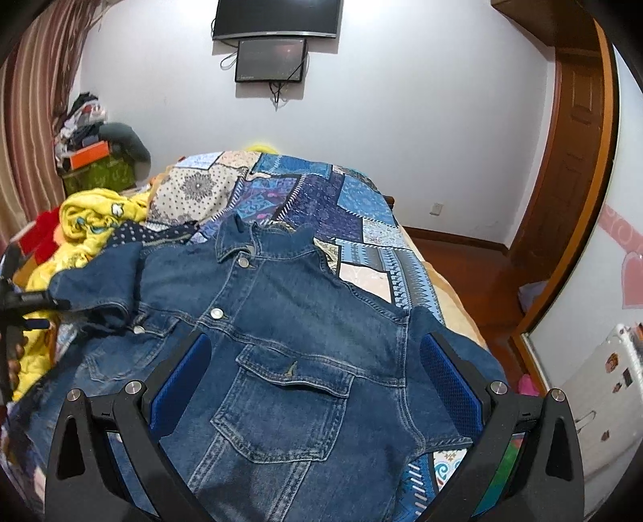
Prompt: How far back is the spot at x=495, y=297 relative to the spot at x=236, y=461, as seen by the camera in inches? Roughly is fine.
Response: 43

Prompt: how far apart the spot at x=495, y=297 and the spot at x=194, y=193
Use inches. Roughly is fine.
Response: 64

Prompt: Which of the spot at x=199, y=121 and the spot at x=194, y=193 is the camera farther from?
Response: spot at x=199, y=121

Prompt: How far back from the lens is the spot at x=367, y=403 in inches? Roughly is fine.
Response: 9

